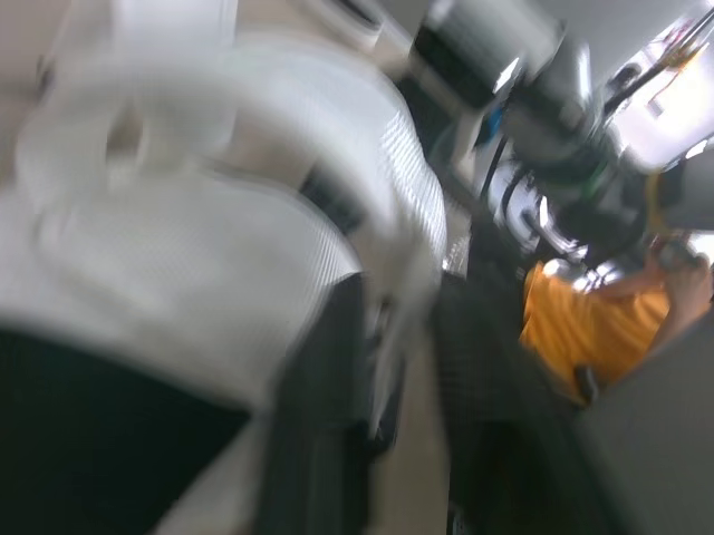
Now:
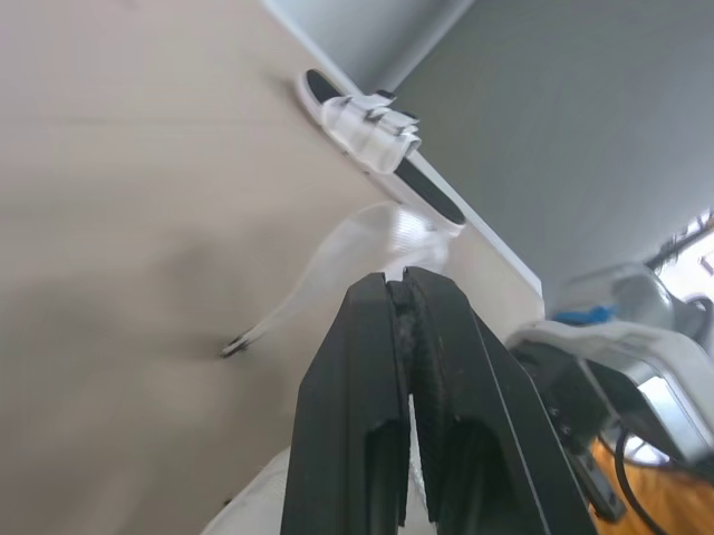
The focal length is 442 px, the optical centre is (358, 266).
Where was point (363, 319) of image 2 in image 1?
on the gripper
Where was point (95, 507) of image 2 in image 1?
out of view
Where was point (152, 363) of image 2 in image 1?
out of view
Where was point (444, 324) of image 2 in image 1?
on the gripper
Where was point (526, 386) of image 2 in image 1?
on the gripper
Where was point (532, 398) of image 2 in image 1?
on the gripper
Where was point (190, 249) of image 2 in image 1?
out of view
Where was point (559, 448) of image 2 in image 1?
on the gripper
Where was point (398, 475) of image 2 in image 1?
on the gripper
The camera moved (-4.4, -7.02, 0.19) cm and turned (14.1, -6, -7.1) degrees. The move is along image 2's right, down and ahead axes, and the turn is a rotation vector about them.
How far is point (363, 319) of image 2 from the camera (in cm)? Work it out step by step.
Match in image 1: it moves with the camera, so can't triangulate
Estimated depth ≈ 7.3 cm
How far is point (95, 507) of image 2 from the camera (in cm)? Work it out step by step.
Match in image 1: out of view, so can't triangulate
Estimated depth ≈ 12.1 cm
